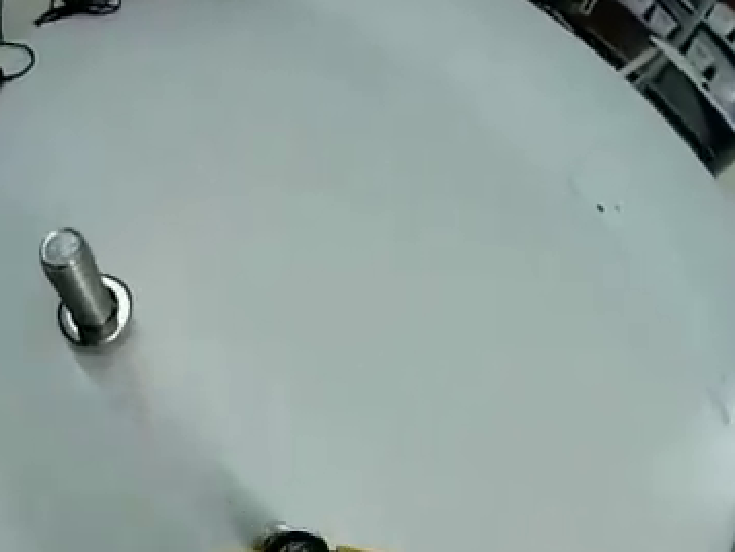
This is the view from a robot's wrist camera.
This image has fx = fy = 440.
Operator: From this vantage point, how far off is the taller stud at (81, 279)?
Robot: 13.4cm
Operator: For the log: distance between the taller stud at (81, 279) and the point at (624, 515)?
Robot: 33.0cm
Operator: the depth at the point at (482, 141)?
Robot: 35.7cm
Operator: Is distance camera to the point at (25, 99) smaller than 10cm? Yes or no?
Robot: No
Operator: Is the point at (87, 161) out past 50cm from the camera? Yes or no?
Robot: No
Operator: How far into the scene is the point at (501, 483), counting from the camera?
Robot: 20.3cm
